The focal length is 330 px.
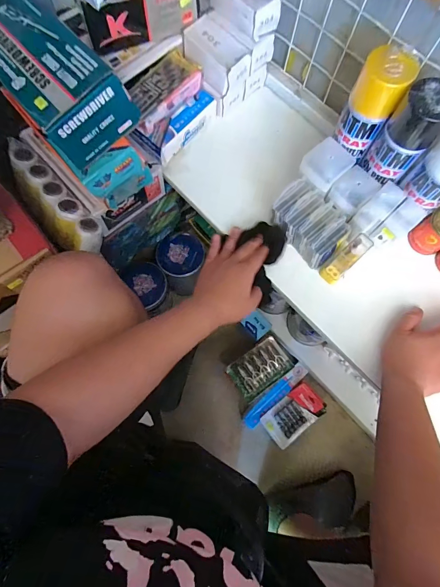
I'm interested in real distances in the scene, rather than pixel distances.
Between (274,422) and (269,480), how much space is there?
0.427 ft

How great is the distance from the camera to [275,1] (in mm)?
511

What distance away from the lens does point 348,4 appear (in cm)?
46.5

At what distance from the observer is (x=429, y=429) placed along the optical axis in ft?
1.322

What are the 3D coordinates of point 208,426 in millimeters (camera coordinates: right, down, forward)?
(-28, 320, 780)

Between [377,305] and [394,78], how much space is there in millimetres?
318

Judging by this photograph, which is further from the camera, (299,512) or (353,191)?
(299,512)

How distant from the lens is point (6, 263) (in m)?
0.460

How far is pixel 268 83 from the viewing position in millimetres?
609

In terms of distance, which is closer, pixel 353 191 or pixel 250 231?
pixel 353 191

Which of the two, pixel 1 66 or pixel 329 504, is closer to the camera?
pixel 1 66

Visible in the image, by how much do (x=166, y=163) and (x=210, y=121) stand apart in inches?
4.61

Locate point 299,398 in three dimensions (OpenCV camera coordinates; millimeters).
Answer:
(199, 261, 810)

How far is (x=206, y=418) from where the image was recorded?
78.5 cm

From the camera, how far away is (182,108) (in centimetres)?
58.0

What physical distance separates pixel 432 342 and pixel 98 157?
0.555m

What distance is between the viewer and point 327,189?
50.7 cm

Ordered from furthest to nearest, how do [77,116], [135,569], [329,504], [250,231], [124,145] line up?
[329,504] → [250,231] → [124,145] → [77,116] → [135,569]

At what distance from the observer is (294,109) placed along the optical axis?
2.022ft

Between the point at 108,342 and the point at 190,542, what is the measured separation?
21.9 cm

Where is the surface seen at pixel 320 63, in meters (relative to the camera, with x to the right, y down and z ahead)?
(0.171, -0.391, 0.552)

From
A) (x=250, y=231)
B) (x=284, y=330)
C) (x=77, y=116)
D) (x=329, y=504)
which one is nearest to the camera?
(x=77, y=116)

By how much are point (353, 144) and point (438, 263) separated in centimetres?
24.4
